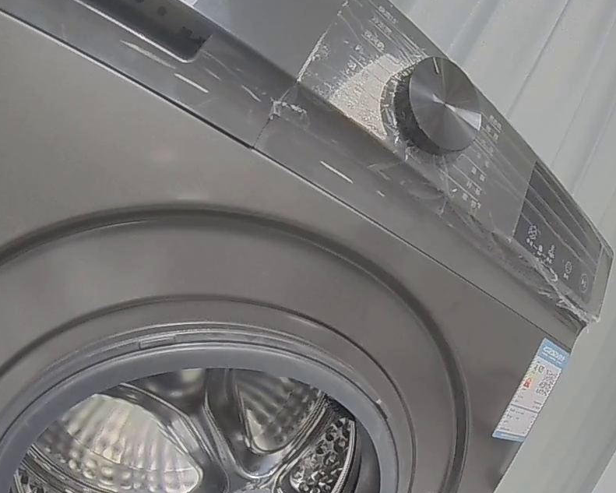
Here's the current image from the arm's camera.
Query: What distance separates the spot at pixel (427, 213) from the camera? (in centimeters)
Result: 25.6 cm
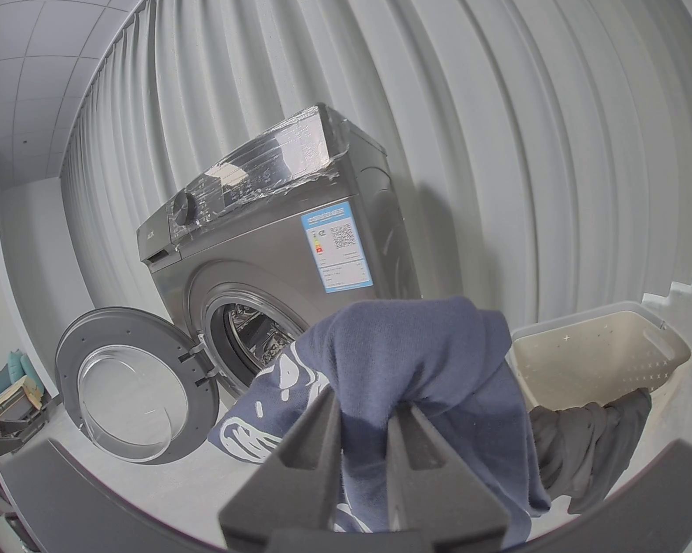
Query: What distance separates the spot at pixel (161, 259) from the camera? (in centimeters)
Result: 45.2 cm
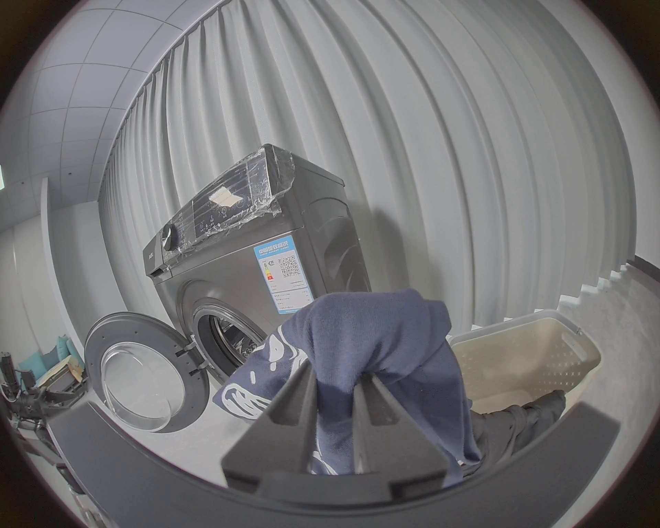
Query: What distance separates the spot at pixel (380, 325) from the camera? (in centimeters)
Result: 7.3 cm
